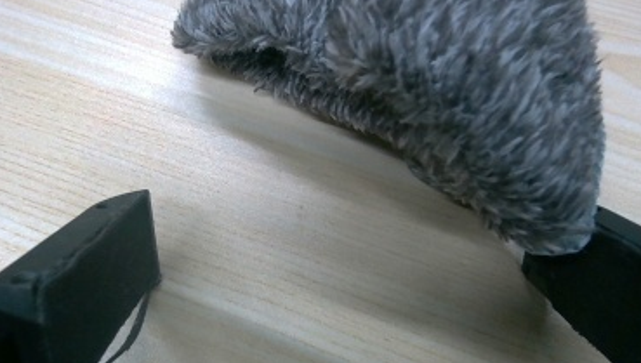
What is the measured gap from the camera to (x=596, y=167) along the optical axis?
70 millimetres

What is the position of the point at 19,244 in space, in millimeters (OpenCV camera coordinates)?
(-83, 17, 100)

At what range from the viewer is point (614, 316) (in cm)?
6.8

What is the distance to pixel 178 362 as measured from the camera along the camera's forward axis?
0.296 feet

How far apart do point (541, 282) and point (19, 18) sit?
182 mm

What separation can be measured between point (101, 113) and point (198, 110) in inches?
1.23

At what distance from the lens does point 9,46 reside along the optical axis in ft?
0.413

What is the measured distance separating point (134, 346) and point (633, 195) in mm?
141

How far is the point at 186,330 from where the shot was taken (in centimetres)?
9.3

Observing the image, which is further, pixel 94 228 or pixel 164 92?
pixel 164 92

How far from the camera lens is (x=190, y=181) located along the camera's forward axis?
108 mm

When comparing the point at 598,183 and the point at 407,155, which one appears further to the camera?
the point at 407,155

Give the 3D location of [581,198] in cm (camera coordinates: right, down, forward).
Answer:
(4.5, 0.3, 6.7)

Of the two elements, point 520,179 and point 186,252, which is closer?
point 520,179

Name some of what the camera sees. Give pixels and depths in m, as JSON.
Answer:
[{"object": "grey fuzzy cloth", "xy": [424, 82], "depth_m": 0.058}]

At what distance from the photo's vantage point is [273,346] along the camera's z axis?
9.2cm

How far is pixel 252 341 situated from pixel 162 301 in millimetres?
26

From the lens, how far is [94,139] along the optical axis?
0.113 meters
